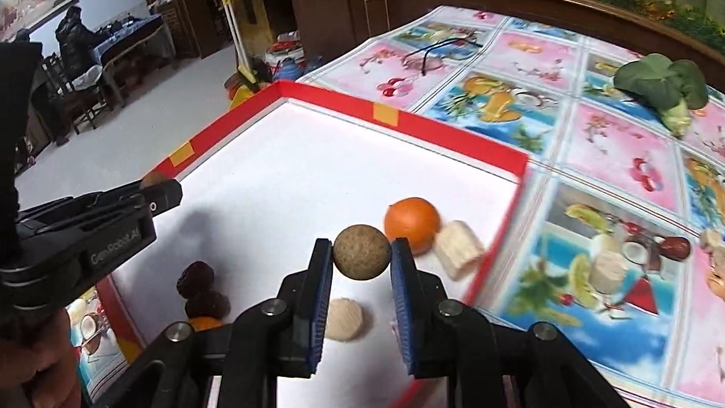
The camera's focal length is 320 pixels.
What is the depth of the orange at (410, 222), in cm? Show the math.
Physical span ≈ 3.1 cm
Opposite edges: (387, 210), (435, 235)
Span in pixels = √((435 - 387)² + (235 - 210)²) = 54 px
Distance = focal length × physical span / span in pixels = 320 × 3.1 / 54 = 18.4 cm
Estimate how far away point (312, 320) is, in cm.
7.0
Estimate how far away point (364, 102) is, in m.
0.274
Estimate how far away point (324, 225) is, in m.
0.210
